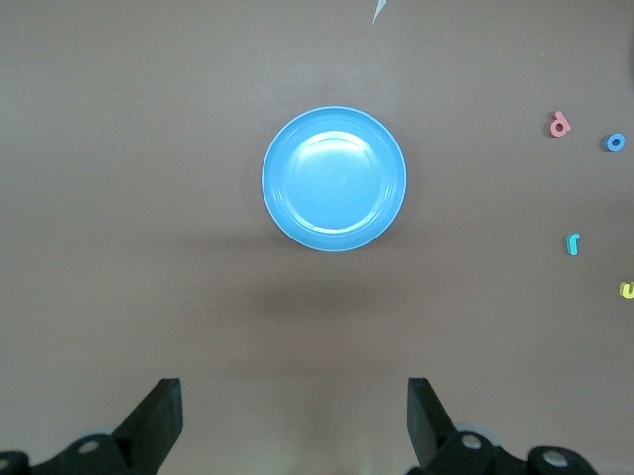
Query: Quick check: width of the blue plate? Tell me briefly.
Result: 199 mm
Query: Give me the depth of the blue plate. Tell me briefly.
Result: I'd estimate 539 mm.
